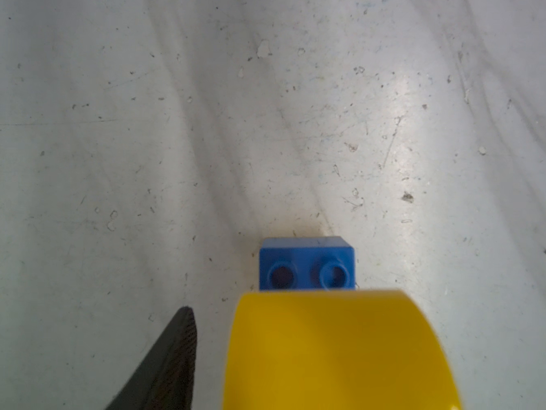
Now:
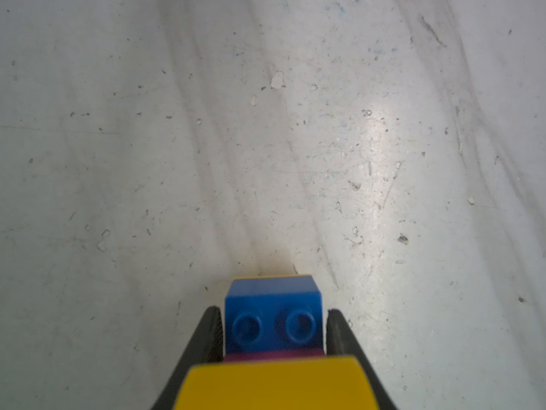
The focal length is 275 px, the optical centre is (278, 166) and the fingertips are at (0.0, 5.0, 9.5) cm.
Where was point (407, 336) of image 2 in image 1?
[419, 297]
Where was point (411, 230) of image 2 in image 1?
[416, 188]
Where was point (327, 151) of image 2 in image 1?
[320, 114]
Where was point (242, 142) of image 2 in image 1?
[233, 115]
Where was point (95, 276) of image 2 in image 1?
[108, 254]
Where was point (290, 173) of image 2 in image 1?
[283, 140]
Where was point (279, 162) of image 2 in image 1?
[271, 131]
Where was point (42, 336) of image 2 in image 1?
[67, 310]
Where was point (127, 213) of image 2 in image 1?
[131, 194]
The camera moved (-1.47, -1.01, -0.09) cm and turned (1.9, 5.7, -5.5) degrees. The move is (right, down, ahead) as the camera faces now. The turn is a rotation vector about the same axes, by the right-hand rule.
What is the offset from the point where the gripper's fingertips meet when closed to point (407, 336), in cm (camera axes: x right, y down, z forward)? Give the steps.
Match in image 1: (419, 297)
Lens distortion: small
Without the rotation = (419, 297) rotated by (-1.9, -5.7, 5.5) degrees = (375, 314)
Disparity in x = 375 - 407 = -32 px
Pixels from centre = 375 - 278 = 97 px
Depth = (focal length × move right - pixels from centre × move ahead) / disparity = (275 × (-1.47) - 97 × (-0.09)) / (-32) = (-404.25 - (-8.73)) / (-32) = -395.52 / (-32) = 12.4 cm
Right of the camera ≈ 5.7 cm
Down from the camera ≈ 7.2 cm
From the fingertips = (right, down, depth) - fingertips = (5.7, 7.2, 12.4) - (0.0, 5.0, 9.5) = (5.7, 2.2, 2.9) cm
Between the fingers? no
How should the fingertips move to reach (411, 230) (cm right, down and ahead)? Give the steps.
Match in image 1: (416, 188)
Lens distortion: small
Without the rotation = (416, 188) rotated by (-1.9, -5.7, 5.5) degrees = (381, 207)
Disparity in x = 381 - 411 = -30 px
Pixels from centre = 381 - 278 = 103 px
Depth = (focal length × move right - pixels from centre × move ahead) / disparity = (275 × (-1.47) - 103 × (-0.09)) / (-30) = (-404.25 - (-9.27)) / (-30) = -394.98 / (-30) = 13.2 cm
Right of the camera ≈ 6.4 cm
Down from the camera ≈ 2.9 cm
From the fingertips = (right, down, depth) - fingertips = (6.4, 2.9, 13.2) - (0.0, 5.0, 9.5) = (6.4, -2.1, 3.7) cm
Between the fingers? no
